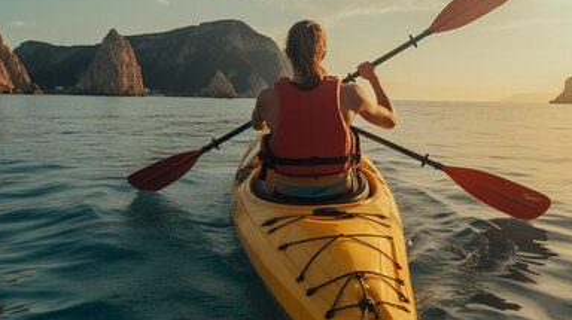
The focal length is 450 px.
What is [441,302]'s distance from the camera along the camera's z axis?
397 centimetres

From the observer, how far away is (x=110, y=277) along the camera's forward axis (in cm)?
466

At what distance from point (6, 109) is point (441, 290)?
3737 centimetres

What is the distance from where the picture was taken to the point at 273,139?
4.51m

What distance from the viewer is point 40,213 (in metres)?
7.00

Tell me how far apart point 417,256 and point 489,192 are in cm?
199

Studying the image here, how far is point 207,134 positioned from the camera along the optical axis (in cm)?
2157

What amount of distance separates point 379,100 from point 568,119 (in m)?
43.3

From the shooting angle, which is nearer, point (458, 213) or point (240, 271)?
point (240, 271)

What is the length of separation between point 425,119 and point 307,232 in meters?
37.7

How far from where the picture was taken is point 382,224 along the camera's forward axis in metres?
4.20

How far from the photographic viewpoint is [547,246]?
17.8 ft

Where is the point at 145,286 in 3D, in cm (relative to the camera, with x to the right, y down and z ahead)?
(-129, 117, 444)

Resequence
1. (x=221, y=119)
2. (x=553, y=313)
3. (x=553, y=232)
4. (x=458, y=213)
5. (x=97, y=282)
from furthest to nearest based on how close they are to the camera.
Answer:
(x=221, y=119) > (x=458, y=213) > (x=553, y=232) > (x=97, y=282) > (x=553, y=313)

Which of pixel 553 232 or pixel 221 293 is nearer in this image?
pixel 221 293

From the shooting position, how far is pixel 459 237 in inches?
230

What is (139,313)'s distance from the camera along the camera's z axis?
3.88 meters

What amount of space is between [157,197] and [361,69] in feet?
15.4

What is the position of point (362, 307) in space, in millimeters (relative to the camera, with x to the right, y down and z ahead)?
(497, 930, 2864)

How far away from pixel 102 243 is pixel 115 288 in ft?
4.78

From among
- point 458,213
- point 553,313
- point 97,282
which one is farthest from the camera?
point 458,213

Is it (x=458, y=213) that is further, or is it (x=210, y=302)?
(x=458, y=213)

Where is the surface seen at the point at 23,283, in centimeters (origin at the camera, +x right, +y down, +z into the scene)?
(-238, 112, 449)
